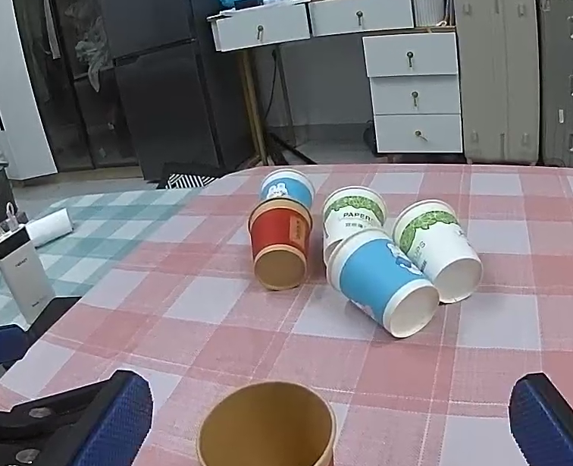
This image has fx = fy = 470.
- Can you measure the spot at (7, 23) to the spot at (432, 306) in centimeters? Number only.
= 303.0
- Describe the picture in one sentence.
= Several paper cups in blue, red, and white and green sit on a checked tablecloth, with a brown round object in front, gripper fingers at the edges, and a desk with white drawers in the background.
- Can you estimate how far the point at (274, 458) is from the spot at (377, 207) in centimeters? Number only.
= 30.5
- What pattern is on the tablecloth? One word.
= Checked
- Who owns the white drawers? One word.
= Unknown
